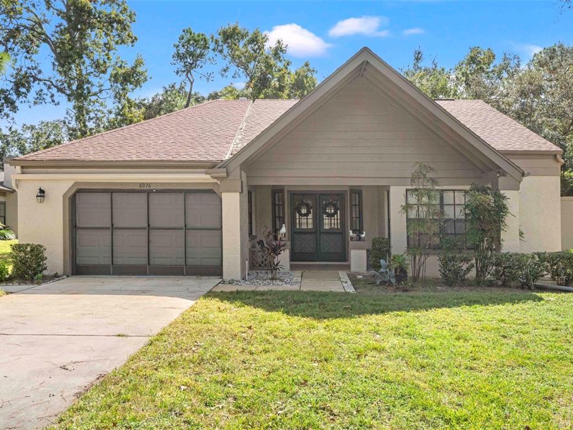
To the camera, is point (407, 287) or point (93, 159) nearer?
point (407, 287)

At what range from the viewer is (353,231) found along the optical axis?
12.3 meters

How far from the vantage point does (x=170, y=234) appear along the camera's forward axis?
10.5 m

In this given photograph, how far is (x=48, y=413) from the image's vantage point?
138 inches

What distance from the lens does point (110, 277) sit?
1039 centimetres

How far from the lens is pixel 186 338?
5.32 meters

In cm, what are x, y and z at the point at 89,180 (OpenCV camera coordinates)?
(-503, -90, 1048)

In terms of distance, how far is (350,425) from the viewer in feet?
10.5

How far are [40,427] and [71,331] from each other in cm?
273

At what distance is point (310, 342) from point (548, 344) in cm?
292

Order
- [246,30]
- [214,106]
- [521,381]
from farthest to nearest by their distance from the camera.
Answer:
1. [246,30]
2. [214,106]
3. [521,381]

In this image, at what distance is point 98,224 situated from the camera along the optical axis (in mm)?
10655

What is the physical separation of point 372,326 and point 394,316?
746 millimetres

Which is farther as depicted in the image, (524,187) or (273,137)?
(524,187)

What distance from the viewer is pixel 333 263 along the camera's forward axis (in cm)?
1286

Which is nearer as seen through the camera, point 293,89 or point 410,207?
point 410,207

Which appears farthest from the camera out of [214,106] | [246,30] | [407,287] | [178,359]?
[246,30]

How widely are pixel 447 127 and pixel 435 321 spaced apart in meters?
5.16

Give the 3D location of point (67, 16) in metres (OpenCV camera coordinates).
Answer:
(-11.89, -10.75, 22.23)

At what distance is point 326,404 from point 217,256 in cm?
723

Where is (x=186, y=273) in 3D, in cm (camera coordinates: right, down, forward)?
(-257, 151, 1052)

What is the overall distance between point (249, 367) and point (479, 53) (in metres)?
34.3

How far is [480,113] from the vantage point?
1353 cm
